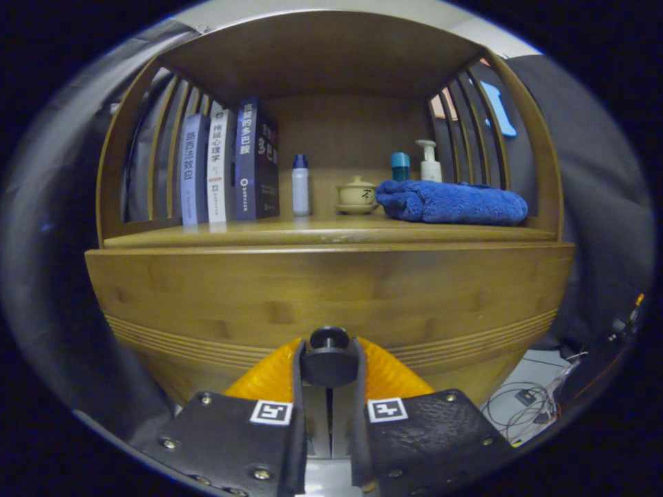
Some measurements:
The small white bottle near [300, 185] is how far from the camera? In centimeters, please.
Around 40.4 centimeters.
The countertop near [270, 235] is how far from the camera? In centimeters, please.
Around 16.5 centimeters.
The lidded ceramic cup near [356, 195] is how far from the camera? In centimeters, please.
Around 39.0 centimeters.
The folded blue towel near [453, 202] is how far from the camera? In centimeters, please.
Around 20.5 centimeters.
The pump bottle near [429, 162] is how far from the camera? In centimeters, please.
Around 39.8 centimeters.
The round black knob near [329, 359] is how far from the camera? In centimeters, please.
Around 11.7 centimeters.
